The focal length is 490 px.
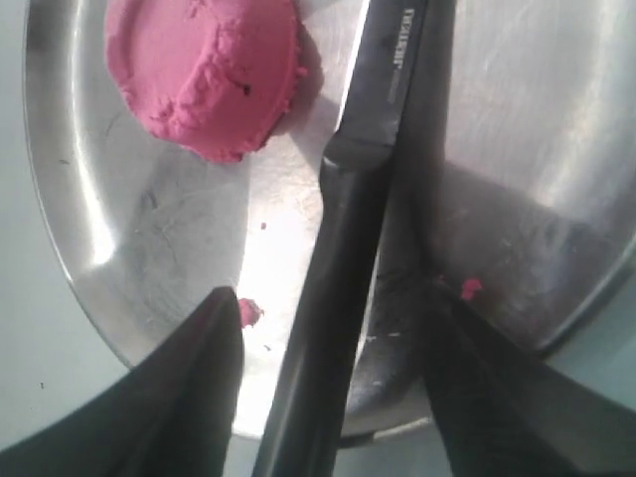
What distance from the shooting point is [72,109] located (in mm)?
233

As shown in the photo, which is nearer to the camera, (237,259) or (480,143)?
(480,143)

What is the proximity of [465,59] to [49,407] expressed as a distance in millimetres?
256

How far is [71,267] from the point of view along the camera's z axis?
0.21 meters

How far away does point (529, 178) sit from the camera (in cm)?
12.3

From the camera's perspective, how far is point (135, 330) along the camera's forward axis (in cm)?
19.8

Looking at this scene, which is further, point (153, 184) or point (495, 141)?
point (153, 184)

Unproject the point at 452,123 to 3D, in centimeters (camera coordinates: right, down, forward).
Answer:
(3.7, -2.5, 13.5)

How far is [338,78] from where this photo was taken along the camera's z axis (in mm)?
156

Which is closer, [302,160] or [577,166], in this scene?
[577,166]

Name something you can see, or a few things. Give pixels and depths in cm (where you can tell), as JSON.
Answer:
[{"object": "pink dough", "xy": [205, 74], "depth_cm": 15.3}, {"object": "black knife", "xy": [347, 249]}]

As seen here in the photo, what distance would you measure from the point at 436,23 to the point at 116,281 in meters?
0.16

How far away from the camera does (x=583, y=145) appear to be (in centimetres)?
11.7

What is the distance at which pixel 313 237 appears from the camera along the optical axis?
158mm

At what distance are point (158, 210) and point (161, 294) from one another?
0.03 meters

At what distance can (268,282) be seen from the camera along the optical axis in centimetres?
16.7

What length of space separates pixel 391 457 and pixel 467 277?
56 mm

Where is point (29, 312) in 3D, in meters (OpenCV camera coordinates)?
(-0.157, 0.053, 0.269)
